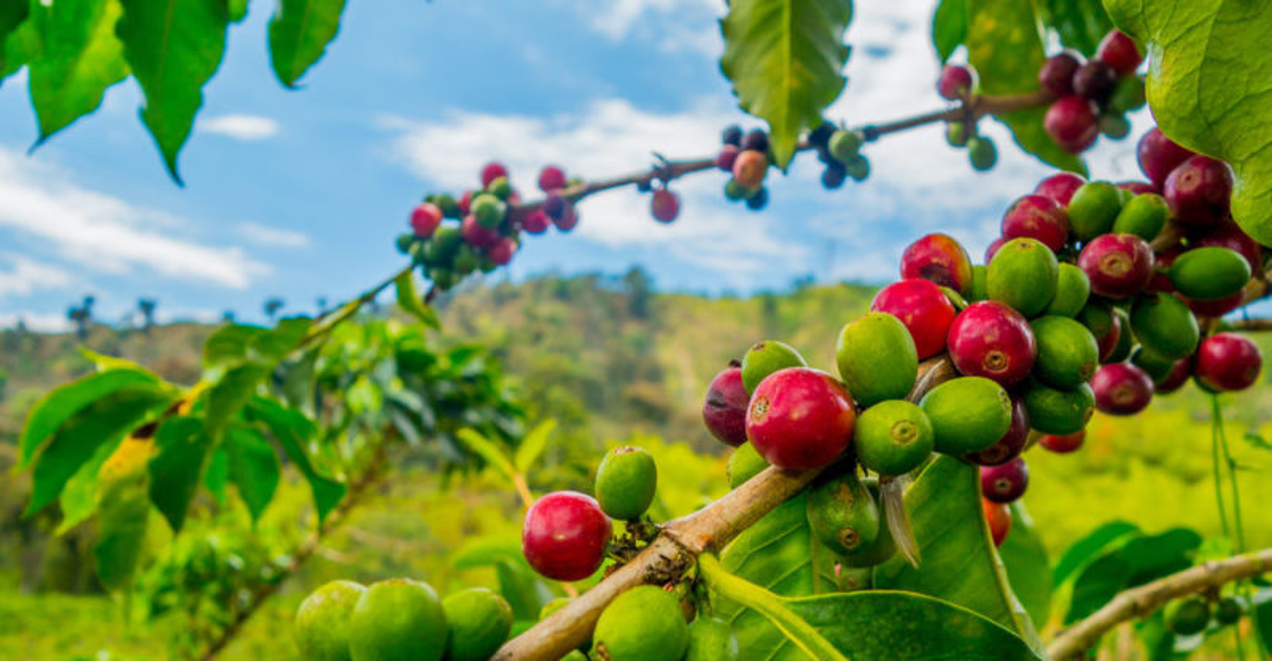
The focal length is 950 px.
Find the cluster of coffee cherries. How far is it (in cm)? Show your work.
Location: (484, 226)
Opposite edges: (401, 251), (570, 185)
Span in pixels = sqrt((570 - 401)^2 + (251 - 185)^2) = 181 px
Actual span: about 6.1 cm
Depth = focal length * actual span / span in pixels = 950 * 6.1 / 181 = 32.0 cm
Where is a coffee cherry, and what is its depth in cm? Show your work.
Location: (800, 418)
Opposite edges: (746, 421), (856, 417)
Span in pixels = sqrt((856 - 746)^2 + (421 - 417)^2) = 110 px
Actual span: about 1.5 cm
Depth = focal length * actual span / span in pixels = 950 * 1.5 / 110 = 13.0 cm
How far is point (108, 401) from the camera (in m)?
0.282
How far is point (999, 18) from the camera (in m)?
0.240
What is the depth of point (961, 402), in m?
0.134
